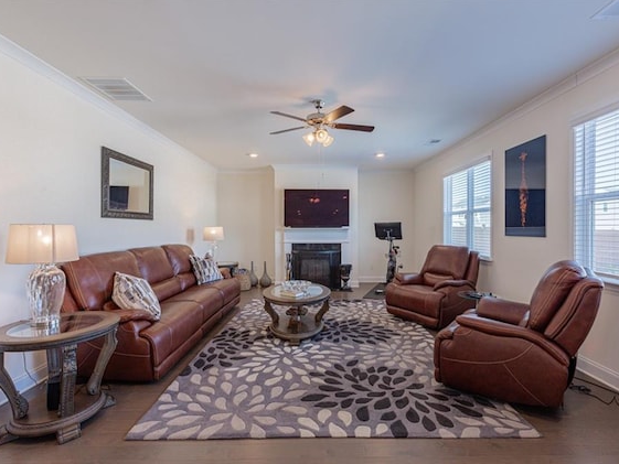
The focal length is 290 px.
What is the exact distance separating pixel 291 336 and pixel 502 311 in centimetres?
210

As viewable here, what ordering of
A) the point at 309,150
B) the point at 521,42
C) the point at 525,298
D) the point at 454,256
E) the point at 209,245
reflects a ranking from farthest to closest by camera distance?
the point at 209,245
the point at 309,150
the point at 454,256
the point at 525,298
the point at 521,42

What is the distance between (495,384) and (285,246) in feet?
15.6

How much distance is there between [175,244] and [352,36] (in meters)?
4.02

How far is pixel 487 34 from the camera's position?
203 centimetres

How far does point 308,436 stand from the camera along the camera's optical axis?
6.06 feet

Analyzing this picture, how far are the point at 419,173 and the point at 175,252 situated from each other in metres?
5.21

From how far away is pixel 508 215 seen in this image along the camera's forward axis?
3574 mm

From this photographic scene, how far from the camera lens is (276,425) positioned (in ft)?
6.40

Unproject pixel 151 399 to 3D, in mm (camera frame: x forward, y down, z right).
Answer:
(2288, 1277, -1196)

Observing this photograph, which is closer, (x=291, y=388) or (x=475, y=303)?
(x=291, y=388)

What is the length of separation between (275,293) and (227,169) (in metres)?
4.14

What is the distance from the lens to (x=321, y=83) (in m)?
2.73

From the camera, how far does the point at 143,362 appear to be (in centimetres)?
242

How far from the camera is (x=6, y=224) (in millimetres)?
2286

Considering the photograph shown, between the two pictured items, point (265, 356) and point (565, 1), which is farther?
point (265, 356)

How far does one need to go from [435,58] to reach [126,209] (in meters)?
3.74

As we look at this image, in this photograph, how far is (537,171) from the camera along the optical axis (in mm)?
3075

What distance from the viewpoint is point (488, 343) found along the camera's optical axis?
208cm

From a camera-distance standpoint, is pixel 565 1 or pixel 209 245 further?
pixel 209 245

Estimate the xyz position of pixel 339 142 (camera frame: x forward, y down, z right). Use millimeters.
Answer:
(4681, -1431, 486)

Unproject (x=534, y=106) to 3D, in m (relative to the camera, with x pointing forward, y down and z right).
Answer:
(3.08, -1.36, 2.44)

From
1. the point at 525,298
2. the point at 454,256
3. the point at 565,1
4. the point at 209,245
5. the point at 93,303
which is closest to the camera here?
the point at 565,1
